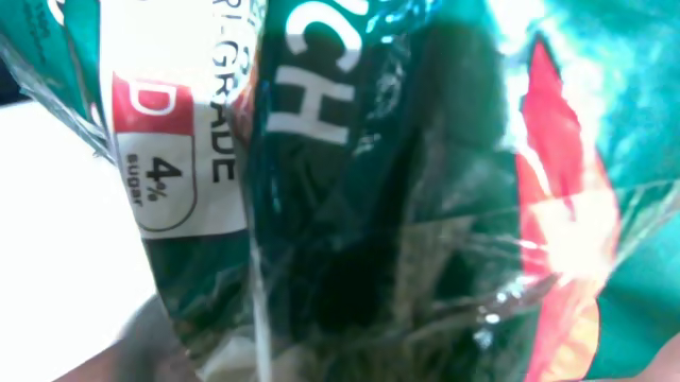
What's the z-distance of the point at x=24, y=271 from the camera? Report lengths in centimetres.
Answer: Around 41.1 centimetres
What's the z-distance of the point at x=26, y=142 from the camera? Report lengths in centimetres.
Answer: Around 36.1 centimetres
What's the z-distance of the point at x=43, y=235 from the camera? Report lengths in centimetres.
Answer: Around 40.6 centimetres
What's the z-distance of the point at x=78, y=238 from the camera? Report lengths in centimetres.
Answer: Around 43.4 centimetres
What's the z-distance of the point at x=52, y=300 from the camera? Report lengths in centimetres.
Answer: Around 44.3 centimetres
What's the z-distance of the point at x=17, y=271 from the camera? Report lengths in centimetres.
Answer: Around 40.6 centimetres
